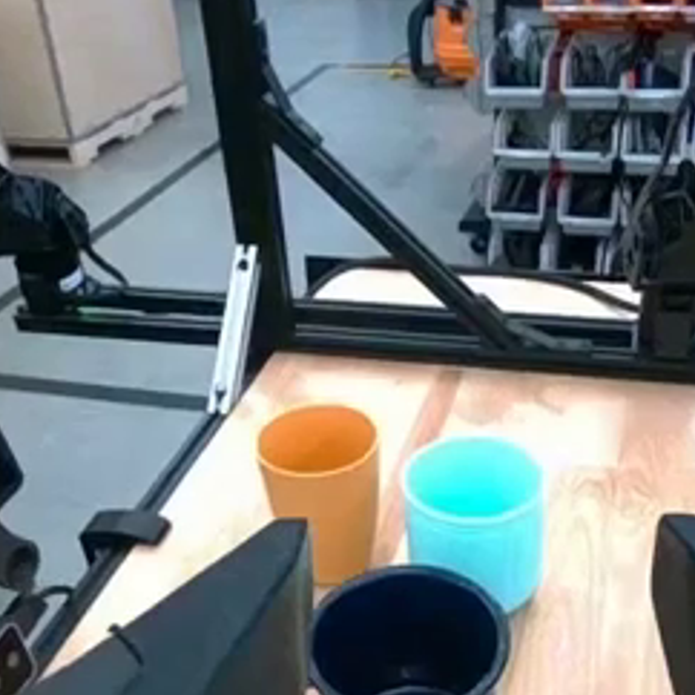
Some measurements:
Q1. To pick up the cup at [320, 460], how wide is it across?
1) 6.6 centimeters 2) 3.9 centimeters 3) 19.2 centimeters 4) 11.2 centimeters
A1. 1

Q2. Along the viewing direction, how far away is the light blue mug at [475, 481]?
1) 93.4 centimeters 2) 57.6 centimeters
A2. 2

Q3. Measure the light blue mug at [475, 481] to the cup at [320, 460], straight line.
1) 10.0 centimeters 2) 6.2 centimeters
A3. 1

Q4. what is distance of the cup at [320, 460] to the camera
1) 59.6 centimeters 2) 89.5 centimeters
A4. 1

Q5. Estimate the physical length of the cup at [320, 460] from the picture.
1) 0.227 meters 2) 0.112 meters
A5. 2

